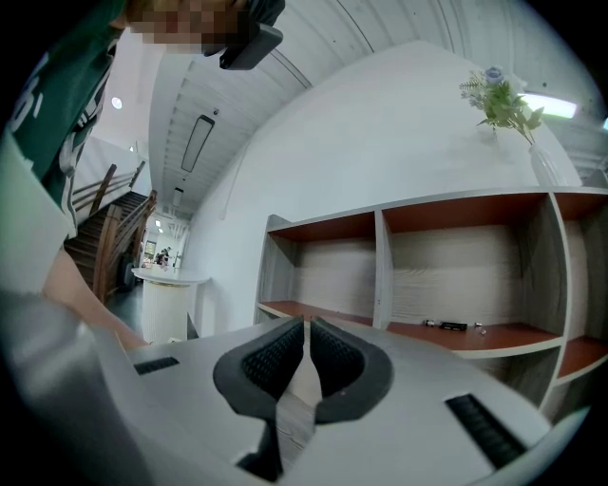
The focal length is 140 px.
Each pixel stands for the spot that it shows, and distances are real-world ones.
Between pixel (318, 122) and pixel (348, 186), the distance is 54.8 cm.
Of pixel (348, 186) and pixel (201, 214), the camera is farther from pixel (201, 214).
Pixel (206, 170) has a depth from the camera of 229.1 cm.
